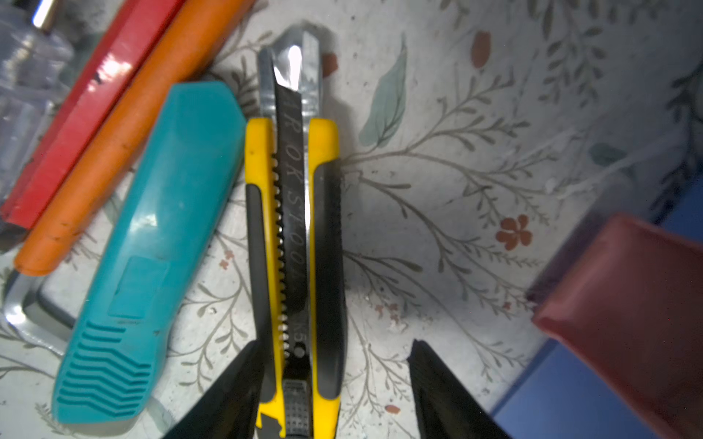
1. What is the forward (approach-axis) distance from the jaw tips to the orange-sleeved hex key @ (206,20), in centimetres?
2.3 centimetres from the fingertips.
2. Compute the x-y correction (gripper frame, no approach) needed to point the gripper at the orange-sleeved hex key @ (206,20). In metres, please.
Shift 0.036 metres left and 0.102 metres up.
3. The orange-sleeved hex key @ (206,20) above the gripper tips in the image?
Yes.
